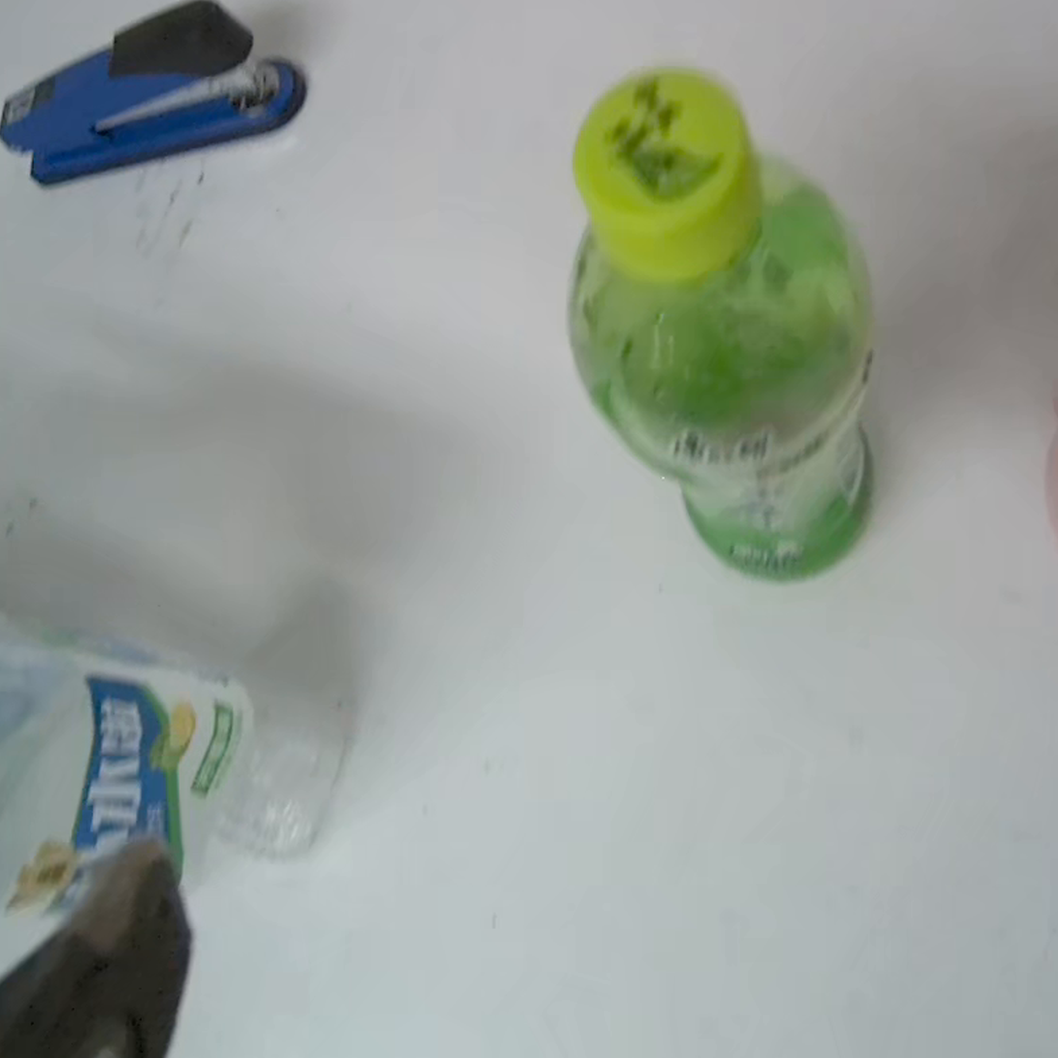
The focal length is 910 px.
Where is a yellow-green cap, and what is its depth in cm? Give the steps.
Location: (669, 178)
Edge pixels: (585, 203), (751, 147)
Size in pixels = √((751 - 585)² + (203 - 147)²) = 175 px
Physical size ≈ 3.3 cm
Distance = focal length × physical size / size in pixels = 910 × 3.3 / 175 = 17.2 cm
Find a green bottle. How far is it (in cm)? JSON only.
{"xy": [723, 290], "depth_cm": 19.4}
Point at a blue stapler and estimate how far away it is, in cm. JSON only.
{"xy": [174, 88], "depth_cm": 44.6}
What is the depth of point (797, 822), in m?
0.310
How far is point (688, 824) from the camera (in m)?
0.317
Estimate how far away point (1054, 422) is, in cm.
33.7
